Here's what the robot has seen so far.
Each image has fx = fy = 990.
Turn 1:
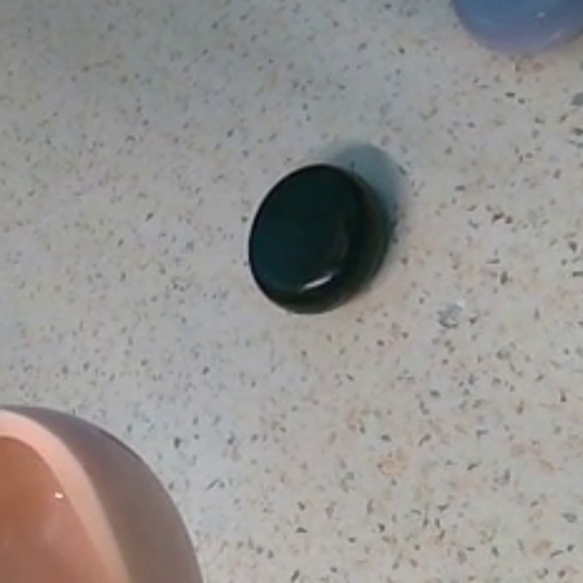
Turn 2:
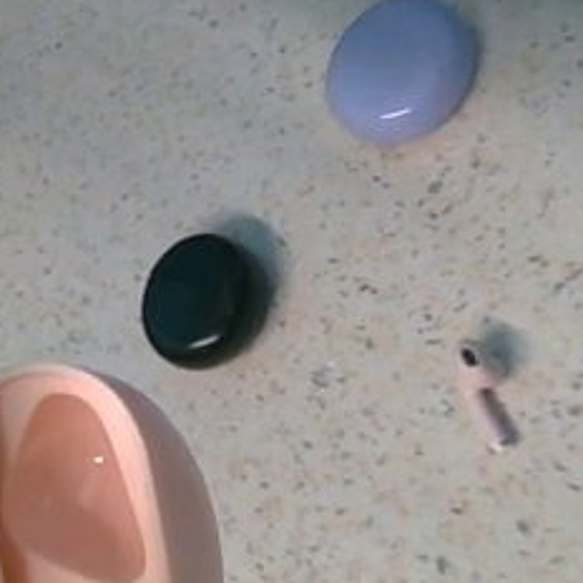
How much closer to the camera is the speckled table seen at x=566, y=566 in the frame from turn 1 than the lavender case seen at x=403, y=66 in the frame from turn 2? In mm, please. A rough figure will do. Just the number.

60

